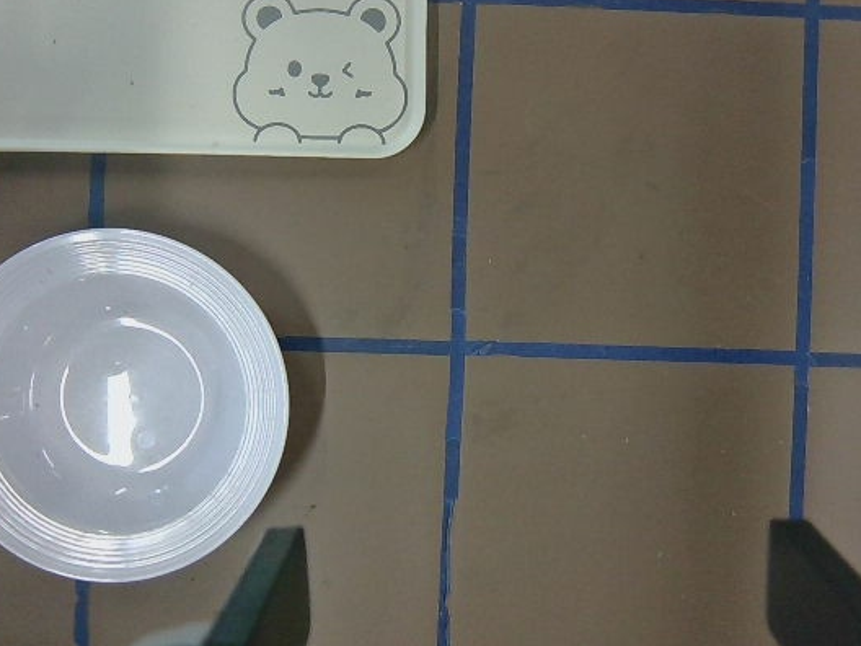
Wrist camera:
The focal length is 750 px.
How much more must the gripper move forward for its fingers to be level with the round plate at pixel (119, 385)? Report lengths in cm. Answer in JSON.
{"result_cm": 34.1}
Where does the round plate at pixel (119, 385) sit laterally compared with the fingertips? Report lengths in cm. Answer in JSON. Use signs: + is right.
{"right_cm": -25.1}
